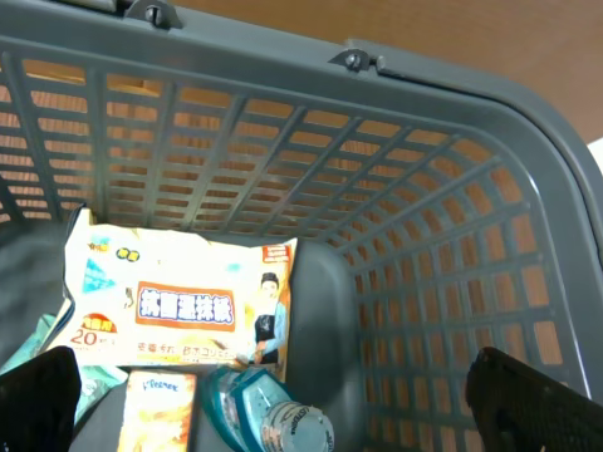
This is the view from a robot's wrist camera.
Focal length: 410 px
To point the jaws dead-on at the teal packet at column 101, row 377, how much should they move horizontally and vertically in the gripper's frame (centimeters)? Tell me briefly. Move 13.5 cm left and 17.8 cm down.
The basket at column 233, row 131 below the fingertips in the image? No.
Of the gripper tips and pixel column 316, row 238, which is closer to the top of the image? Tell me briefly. Pixel column 316, row 238 is closer to the top edge than the gripper tips.
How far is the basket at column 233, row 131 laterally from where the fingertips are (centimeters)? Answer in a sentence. Compared with the fingertips, the basket at column 233, row 131 sits off to the side by 2.3 cm left.
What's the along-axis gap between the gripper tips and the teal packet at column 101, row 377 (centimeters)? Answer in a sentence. In the gripper's forward direction, the gap from the tips to the teal packet at column 101, row 377 measures 16.7 cm.
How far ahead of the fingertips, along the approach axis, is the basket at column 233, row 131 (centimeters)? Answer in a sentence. In the gripper's forward direction, the gap from the tips to the basket at column 233, row 131 measures 17.9 cm.
